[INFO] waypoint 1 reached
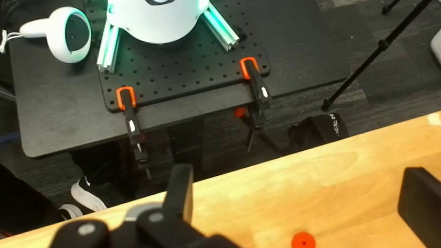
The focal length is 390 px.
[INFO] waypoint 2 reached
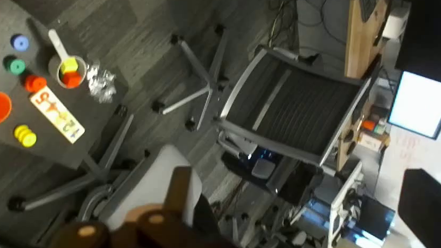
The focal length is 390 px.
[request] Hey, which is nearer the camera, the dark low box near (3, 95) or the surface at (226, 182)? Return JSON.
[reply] {"estimate": "dark low box near (3, 95)"}
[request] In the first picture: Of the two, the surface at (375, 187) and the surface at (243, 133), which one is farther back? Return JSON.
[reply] {"estimate": "surface at (243, 133)"}
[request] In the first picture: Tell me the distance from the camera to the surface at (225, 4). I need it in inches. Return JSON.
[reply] {"estimate_in": 30.0}
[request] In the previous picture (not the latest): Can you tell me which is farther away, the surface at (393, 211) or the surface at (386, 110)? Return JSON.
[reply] {"estimate": "surface at (386, 110)"}
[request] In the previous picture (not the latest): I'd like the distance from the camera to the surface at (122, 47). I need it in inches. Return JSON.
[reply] {"estimate_in": 27.7}
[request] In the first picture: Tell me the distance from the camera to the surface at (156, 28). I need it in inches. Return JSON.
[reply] {"estimate_in": 26.0}
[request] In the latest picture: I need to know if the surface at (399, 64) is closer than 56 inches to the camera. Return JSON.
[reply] {"estimate": false}
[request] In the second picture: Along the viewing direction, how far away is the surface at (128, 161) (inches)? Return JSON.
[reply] {"estimate_in": 80.1}
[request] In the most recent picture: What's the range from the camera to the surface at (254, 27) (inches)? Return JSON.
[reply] {"estimate_in": 99.5}
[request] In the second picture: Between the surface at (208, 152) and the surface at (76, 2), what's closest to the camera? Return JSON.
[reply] {"estimate": "surface at (76, 2)"}
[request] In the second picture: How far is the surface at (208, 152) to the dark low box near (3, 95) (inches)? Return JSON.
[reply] {"estimate_in": 75.2}
